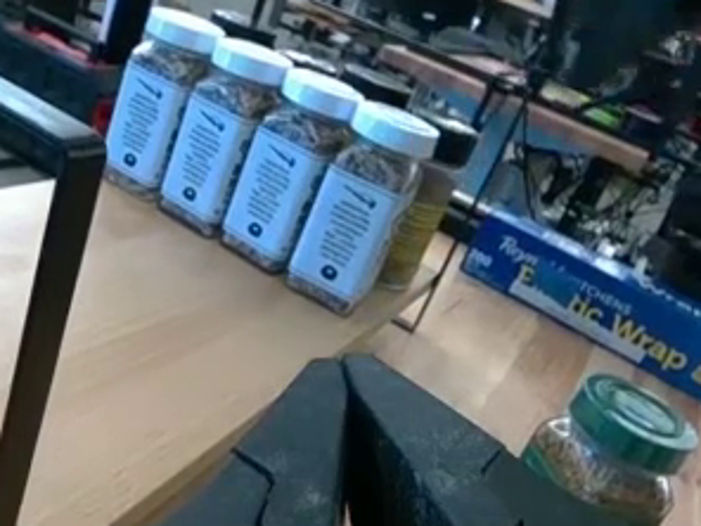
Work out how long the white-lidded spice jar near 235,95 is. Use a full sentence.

Lengthwise, the white-lidded spice jar near 235,95 comes in at around 10.8 cm.

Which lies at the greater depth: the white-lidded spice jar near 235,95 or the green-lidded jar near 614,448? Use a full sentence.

Comparing the white-lidded spice jar near 235,95 with the green-lidded jar near 614,448, the object at greater depth is the white-lidded spice jar.

